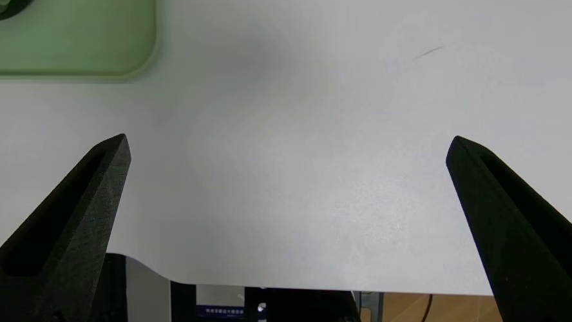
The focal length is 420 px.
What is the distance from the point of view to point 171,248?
13.27 inches

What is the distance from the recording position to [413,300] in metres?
1.144

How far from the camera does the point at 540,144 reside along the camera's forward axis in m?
0.327

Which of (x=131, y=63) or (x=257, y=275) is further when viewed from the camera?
(x=257, y=275)

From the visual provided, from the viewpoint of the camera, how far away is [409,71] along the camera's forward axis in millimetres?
319

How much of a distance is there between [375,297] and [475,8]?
293 mm

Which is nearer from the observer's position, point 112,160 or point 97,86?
point 112,160

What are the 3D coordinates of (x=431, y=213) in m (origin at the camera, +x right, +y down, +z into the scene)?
(0.112, 0.041, 0.334)

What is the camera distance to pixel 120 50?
1.029ft

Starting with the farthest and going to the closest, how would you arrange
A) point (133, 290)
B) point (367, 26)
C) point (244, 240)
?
point (133, 290) → point (244, 240) → point (367, 26)

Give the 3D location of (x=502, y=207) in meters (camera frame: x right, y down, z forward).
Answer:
(0.047, 0.010, 0.095)

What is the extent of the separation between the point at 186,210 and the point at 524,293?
278 millimetres

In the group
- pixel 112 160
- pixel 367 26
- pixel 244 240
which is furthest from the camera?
pixel 244 240

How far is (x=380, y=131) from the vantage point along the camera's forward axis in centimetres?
32.5

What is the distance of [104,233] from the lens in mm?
97

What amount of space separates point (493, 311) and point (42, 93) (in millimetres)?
1207

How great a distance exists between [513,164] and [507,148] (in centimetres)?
1.3

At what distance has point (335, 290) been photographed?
0.346 metres

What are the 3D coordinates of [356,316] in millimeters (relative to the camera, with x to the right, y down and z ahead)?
(57, 126, 342)

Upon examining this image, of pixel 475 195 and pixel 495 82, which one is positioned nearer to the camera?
pixel 475 195

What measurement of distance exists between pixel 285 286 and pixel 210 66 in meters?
0.185

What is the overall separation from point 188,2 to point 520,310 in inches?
11.55

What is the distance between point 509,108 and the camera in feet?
1.060
